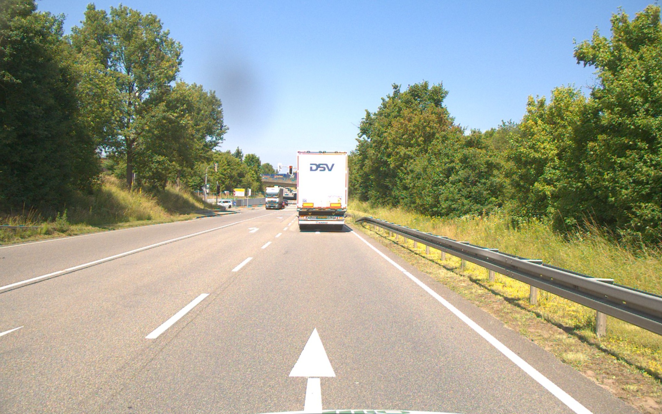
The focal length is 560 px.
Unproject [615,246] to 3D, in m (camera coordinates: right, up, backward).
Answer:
(5.95, -0.87, -11.87)

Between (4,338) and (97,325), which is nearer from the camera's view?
(4,338)

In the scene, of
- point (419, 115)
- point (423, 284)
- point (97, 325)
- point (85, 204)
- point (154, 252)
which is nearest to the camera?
point (97, 325)

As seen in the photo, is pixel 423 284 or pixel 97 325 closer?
pixel 97 325

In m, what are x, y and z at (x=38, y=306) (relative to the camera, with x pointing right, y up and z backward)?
(-4.22, -1.39, -7.89)

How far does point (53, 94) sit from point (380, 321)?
25.3 metres

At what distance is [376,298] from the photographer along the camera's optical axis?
29.2ft

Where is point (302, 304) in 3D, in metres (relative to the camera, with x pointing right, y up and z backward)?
(-0.51, -1.45, -8.42)

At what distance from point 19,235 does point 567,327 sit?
59.5ft

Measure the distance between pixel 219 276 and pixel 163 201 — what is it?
4390 cm

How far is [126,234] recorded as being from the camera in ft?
80.2

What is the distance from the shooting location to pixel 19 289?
932cm

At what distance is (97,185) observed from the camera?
37711mm

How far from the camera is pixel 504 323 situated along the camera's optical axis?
7.23 m

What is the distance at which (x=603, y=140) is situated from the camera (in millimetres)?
13584

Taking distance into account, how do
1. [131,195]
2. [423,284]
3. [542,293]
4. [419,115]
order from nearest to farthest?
[542,293]
[423,284]
[131,195]
[419,115]

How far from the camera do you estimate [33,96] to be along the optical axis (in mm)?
23397

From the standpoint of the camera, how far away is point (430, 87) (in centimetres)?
5320

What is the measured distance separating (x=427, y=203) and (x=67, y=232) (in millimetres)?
20600

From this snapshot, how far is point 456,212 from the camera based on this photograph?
27.7m

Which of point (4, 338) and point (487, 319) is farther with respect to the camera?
point (487, 319)

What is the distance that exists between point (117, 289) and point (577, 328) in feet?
23.5

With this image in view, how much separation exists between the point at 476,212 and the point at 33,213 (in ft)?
69.3
